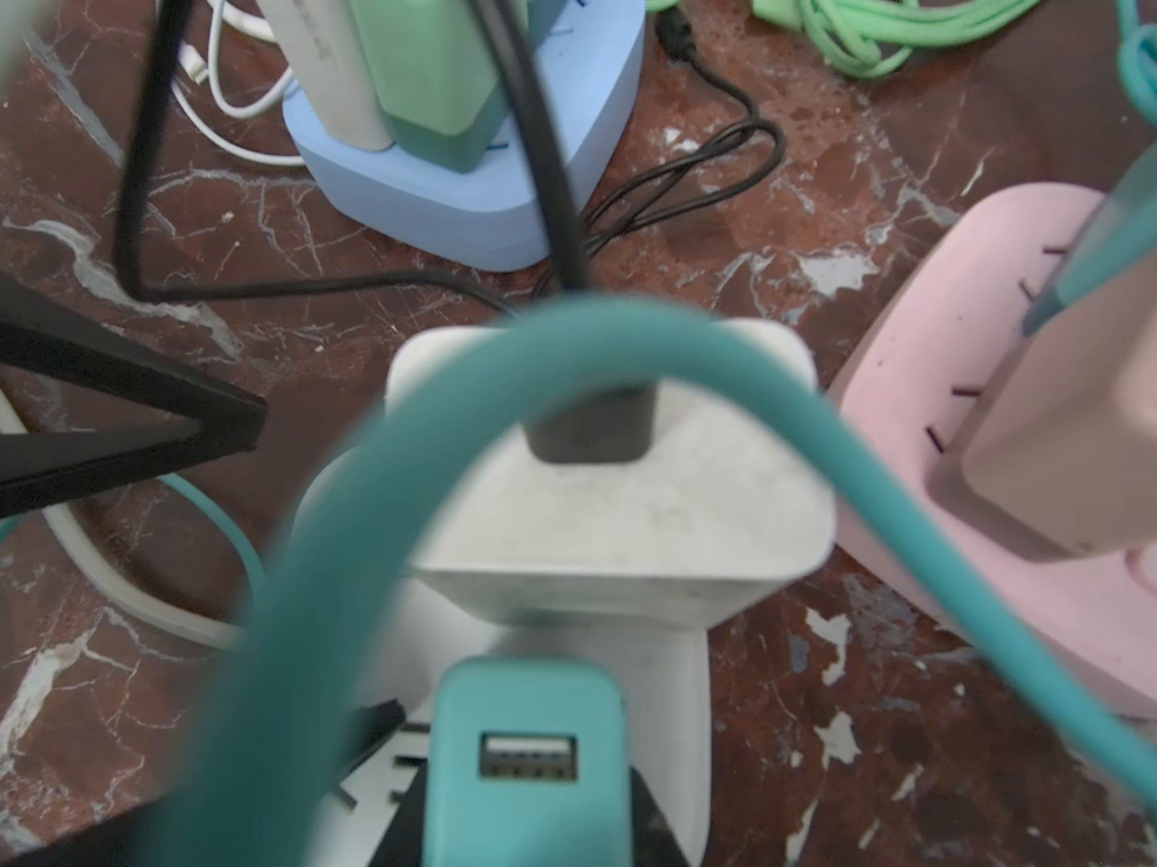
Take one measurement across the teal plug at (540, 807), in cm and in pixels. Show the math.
Real span ≈ 2.5 cm
Opposite edges: (426, 807), (631, 807)
Span in pixels = 631 − 426 = 205 px
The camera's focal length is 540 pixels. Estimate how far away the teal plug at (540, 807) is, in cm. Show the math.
Depth = focal length × real span ÷ span in pixels = 540 × 2.5 ÷ 205 = 6.6 cm
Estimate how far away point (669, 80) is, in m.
0.192
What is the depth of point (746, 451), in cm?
6.3
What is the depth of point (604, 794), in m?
0.066
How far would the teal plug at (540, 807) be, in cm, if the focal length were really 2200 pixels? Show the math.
Depth = focal length × real span ÷ span in pixels = 2200 × 2.5 ÷ 205 = 26.8 cm
